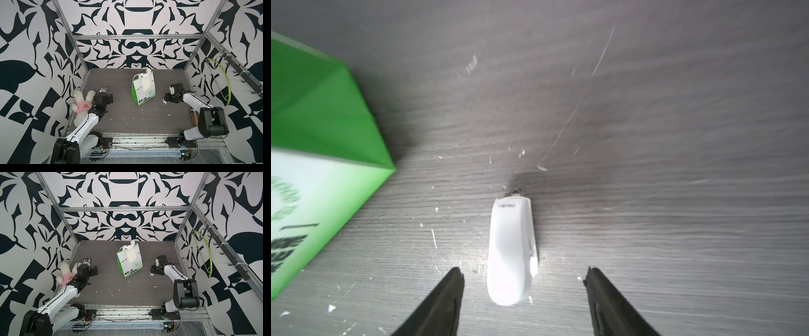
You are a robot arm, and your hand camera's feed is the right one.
How far would my fingertips travel in a straight line to get to the free-lying stapler at (x=509, y=253)? -> It measures 20 mm.
